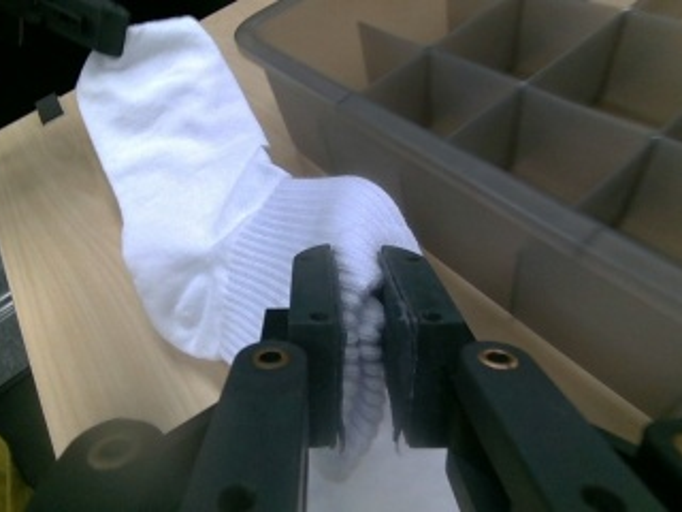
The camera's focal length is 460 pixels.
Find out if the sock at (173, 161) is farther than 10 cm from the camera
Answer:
yes
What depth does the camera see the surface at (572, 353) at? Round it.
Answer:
18 cm
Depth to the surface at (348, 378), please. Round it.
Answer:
9 cm
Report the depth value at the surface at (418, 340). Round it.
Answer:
7 cm
